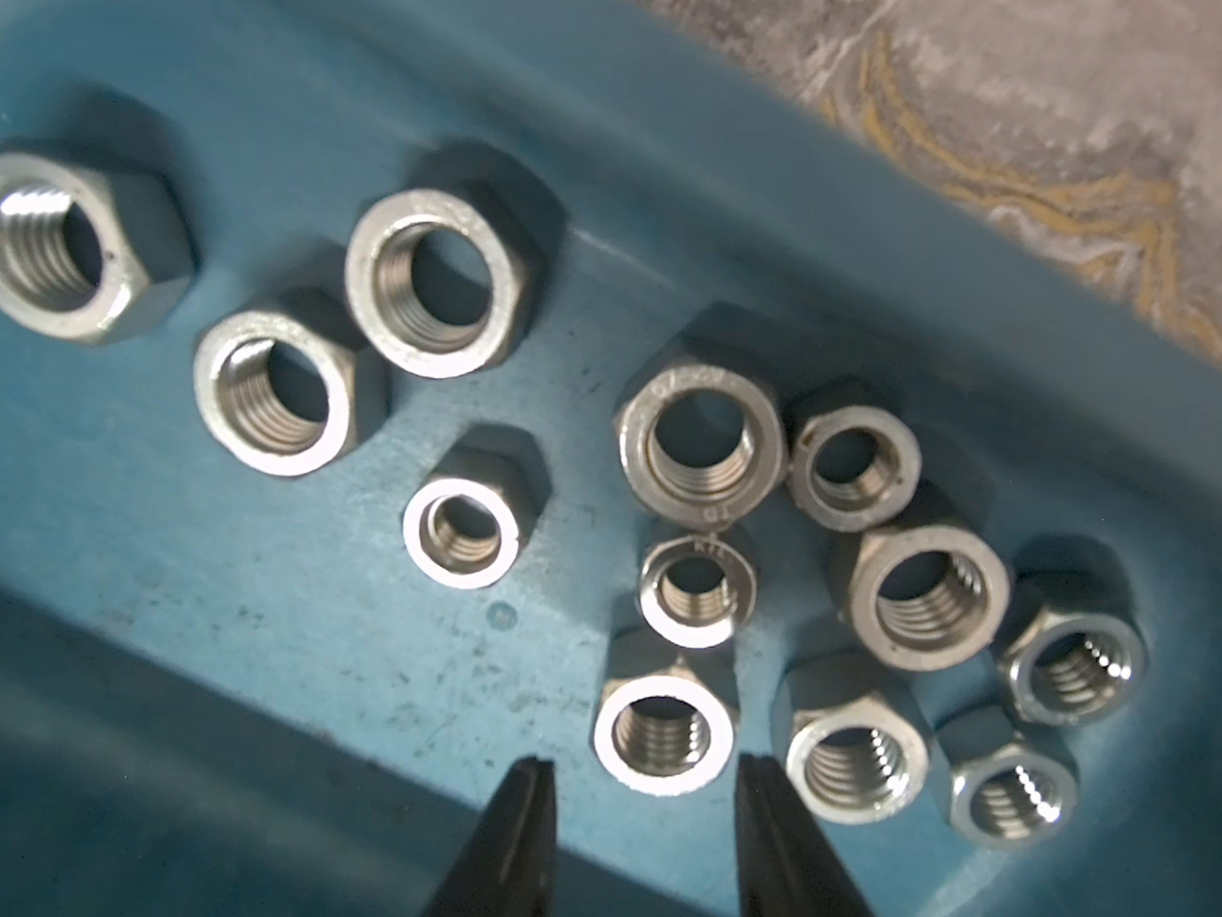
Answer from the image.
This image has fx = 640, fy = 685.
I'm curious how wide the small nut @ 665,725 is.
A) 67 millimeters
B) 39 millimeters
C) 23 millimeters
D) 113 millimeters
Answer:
C
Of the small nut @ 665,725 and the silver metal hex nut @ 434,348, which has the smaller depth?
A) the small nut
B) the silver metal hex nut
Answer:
B
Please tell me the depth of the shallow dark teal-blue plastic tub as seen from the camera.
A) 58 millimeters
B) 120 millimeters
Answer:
B
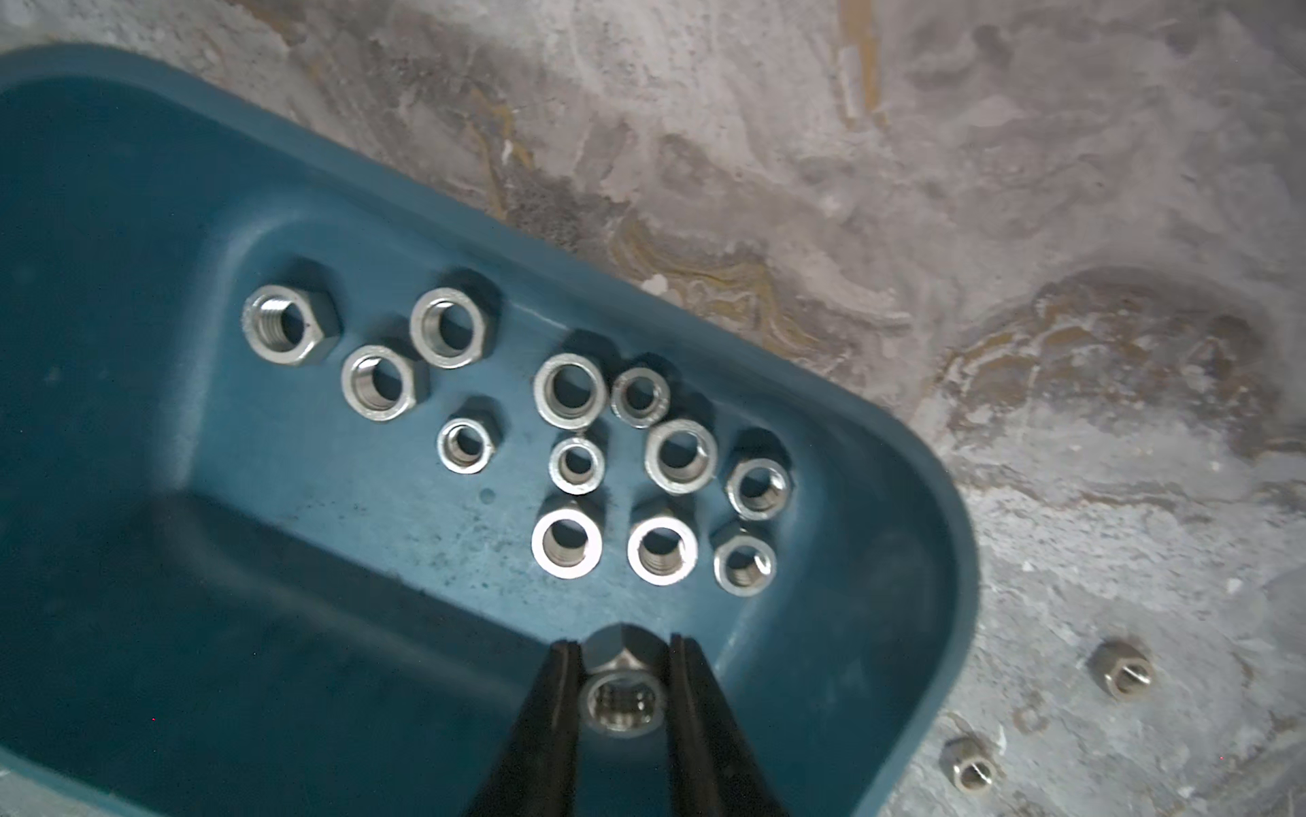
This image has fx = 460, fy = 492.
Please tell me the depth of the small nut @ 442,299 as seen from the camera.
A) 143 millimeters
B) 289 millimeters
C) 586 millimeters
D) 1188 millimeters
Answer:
A
